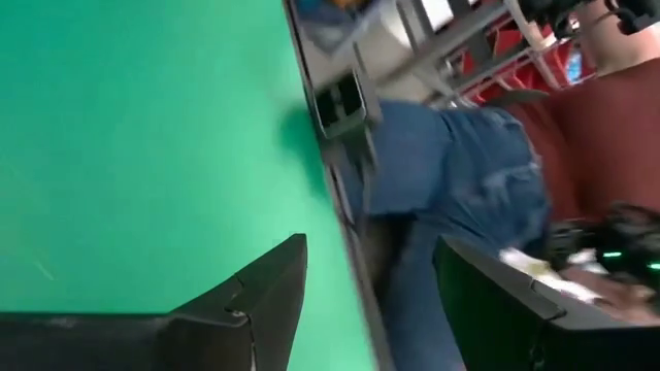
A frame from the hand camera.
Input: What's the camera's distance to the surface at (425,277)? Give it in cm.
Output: The surface at (425,277) sits about 50.8 centimeters away.
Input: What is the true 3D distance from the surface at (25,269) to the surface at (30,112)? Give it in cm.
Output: Looks like 6.6 centimeters.
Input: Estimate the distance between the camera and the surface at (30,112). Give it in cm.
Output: Roughly 13.9 centimeters.
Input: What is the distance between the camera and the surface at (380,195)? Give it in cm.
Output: Close to 50.5 centimeters.
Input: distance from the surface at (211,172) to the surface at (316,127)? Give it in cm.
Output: roughly 11.2 centimeters
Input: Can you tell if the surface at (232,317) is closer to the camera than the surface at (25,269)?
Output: yes
